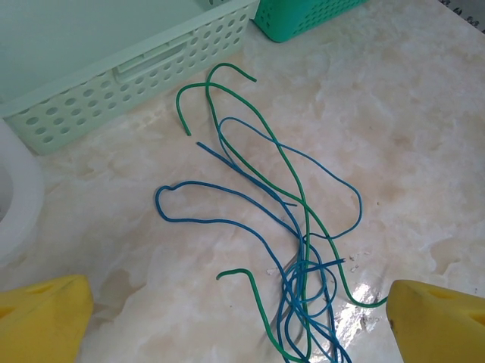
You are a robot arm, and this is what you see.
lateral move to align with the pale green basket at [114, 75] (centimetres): 9.9 to the left
